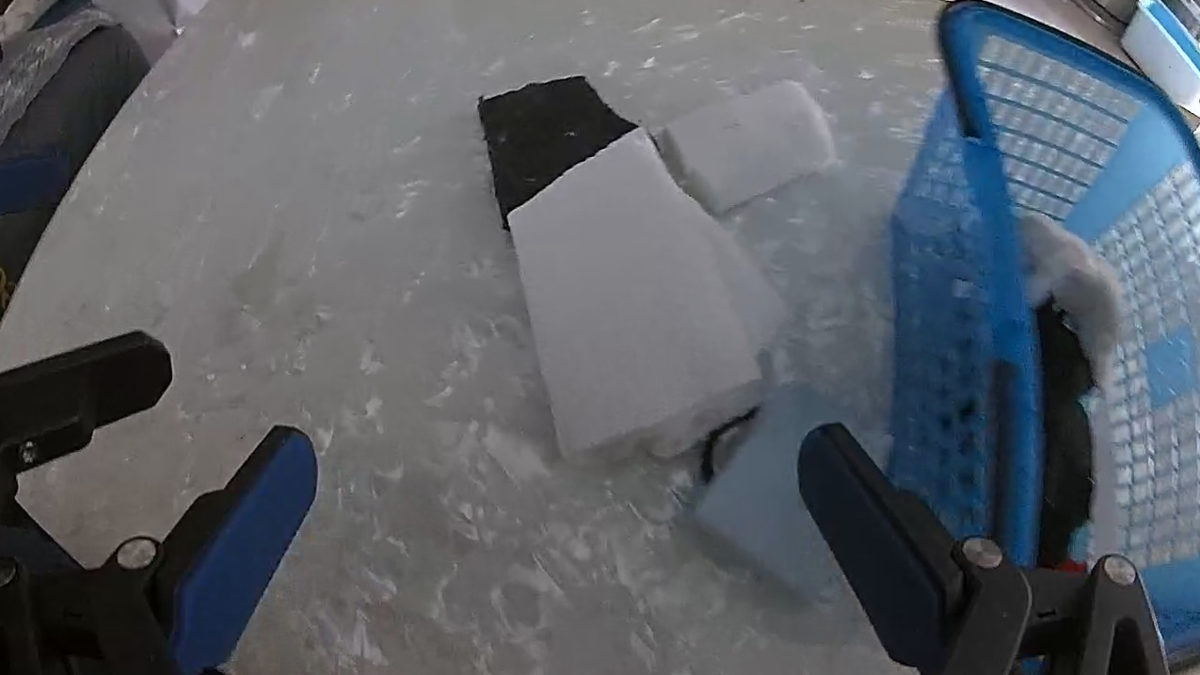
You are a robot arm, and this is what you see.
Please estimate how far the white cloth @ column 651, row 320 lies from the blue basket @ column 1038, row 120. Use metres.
0.215 m
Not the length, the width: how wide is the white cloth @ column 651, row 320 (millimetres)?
98 mm
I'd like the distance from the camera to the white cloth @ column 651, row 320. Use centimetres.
21.8 cm
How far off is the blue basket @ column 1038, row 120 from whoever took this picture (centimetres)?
19.8 cm
